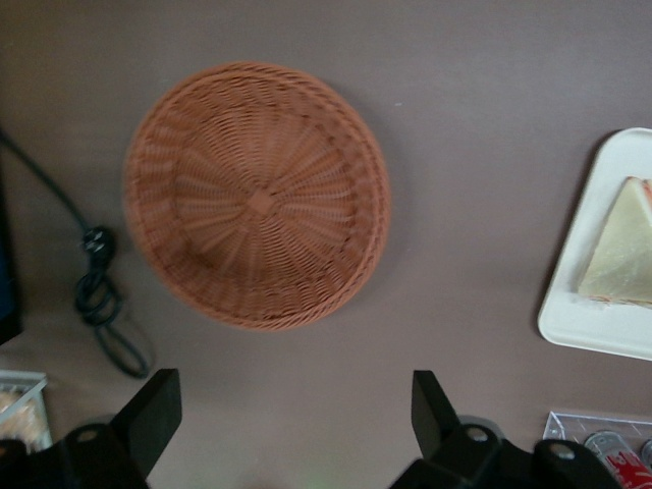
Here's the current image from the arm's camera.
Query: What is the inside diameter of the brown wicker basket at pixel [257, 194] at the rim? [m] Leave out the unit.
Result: 0.27
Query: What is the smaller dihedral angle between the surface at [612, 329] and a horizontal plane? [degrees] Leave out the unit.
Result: 2
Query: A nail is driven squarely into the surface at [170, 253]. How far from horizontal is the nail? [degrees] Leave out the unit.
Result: 32
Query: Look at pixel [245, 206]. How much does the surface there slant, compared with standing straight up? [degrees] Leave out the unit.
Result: 88
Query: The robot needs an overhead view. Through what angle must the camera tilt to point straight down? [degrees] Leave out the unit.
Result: 17
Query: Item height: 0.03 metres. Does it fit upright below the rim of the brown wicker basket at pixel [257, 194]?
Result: Yes
